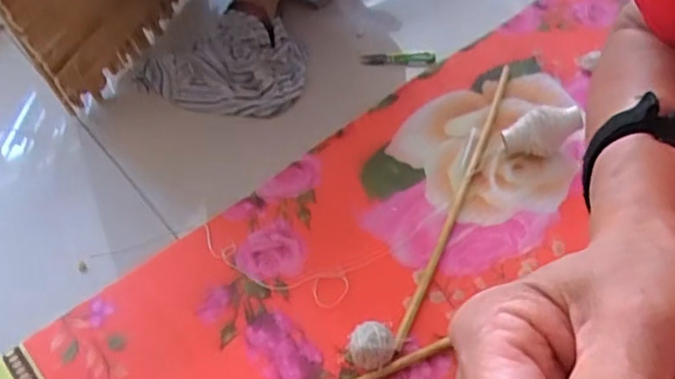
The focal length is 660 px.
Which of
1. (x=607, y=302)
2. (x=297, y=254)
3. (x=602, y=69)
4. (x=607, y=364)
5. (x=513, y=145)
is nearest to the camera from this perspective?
(x=607, y=364)

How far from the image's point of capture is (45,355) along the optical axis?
71.9 centimetres

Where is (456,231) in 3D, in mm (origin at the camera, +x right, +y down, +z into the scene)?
(147, 52, 812)

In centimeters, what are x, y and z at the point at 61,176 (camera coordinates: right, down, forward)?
(-41.6, -2.0, 99.5)

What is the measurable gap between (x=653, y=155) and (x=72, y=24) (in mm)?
898

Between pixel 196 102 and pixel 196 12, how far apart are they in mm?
406

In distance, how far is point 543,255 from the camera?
2.583 feet

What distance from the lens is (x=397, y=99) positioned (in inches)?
39.82

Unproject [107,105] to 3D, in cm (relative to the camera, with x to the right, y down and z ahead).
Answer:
(-34.9, -12.8, 100.1)

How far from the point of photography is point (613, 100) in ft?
1.18

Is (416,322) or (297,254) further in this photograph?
(297,254)

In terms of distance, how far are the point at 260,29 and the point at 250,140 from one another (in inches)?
7.47

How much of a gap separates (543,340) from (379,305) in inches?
22.44

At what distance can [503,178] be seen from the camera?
2.862 ft

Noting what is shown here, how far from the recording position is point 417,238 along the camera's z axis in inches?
32.36

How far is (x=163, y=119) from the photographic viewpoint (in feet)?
3.29

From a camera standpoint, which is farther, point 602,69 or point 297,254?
point 297,254

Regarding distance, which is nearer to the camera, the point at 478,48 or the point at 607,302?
the point at 607,302

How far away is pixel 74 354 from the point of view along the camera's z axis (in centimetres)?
71.8

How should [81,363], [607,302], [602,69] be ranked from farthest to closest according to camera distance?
[81,363]
[602,69]
[607,302]

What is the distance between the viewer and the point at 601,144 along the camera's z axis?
0.32m

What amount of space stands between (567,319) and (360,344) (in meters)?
0.49

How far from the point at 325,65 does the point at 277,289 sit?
458 millimetres
